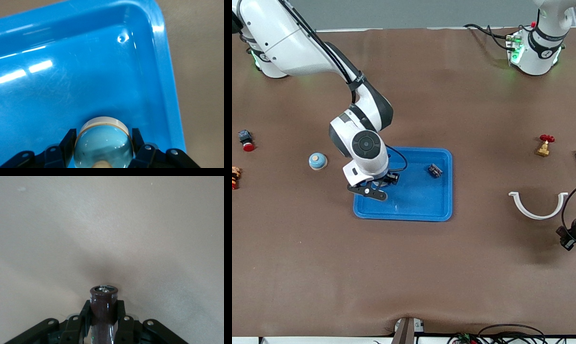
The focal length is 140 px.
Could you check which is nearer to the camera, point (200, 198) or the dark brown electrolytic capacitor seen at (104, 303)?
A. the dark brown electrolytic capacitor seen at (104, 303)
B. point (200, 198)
A

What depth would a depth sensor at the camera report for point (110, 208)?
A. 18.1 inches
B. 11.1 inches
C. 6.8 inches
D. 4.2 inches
C

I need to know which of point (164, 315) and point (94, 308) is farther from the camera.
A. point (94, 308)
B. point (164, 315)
B

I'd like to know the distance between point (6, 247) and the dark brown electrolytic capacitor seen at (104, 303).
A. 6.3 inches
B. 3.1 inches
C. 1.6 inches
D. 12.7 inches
A

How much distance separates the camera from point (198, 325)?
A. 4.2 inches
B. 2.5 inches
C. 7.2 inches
C

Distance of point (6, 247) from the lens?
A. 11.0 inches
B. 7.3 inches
B

